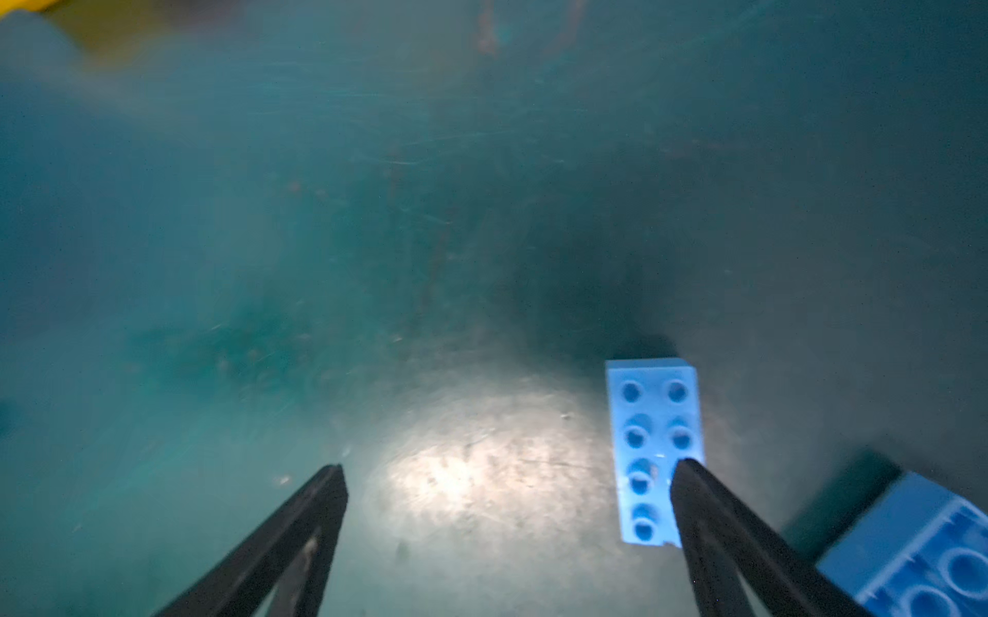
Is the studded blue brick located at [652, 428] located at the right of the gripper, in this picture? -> Yes
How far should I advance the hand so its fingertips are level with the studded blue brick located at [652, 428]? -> 35mm
